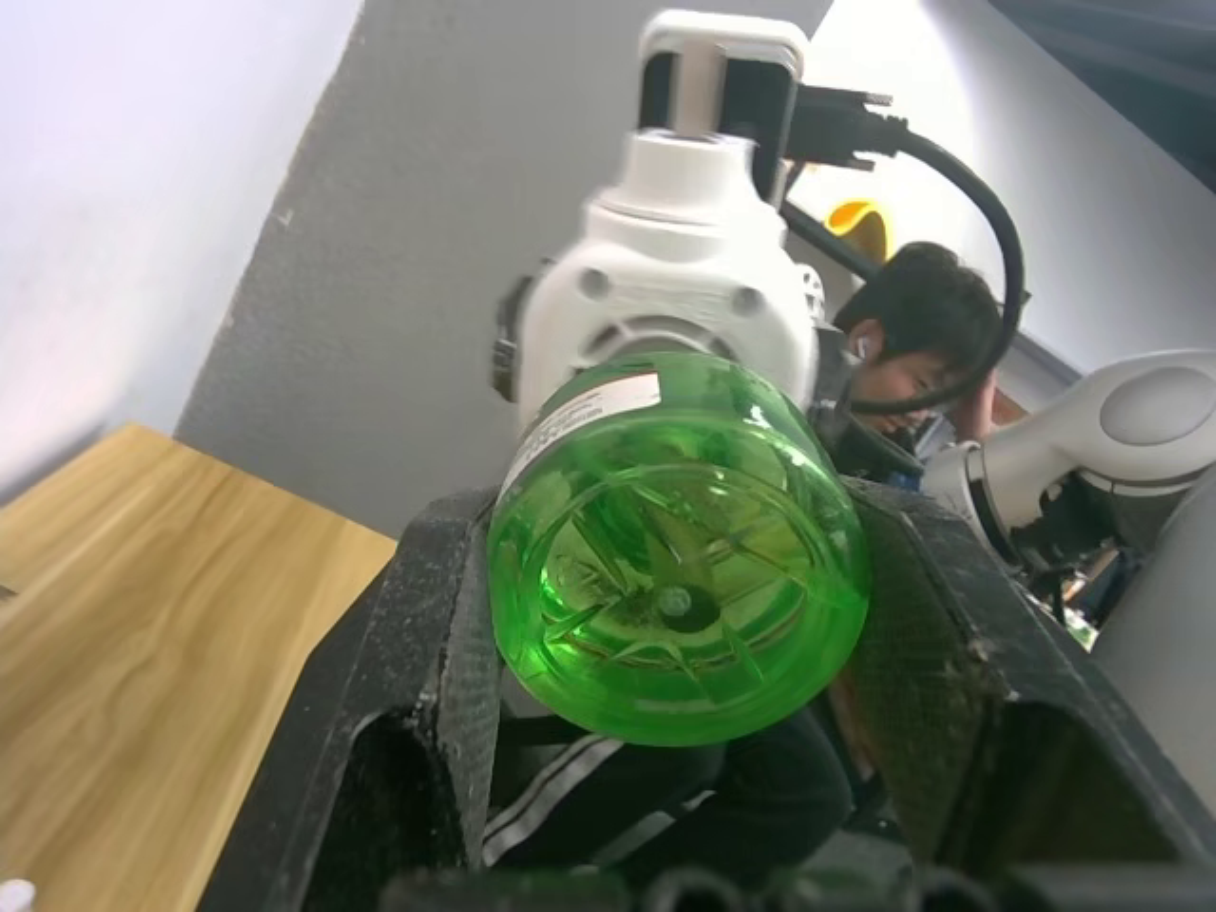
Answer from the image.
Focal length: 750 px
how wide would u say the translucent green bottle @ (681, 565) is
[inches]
Roughly 1.6 in

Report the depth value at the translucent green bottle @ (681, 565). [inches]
Roughly 3.4 in

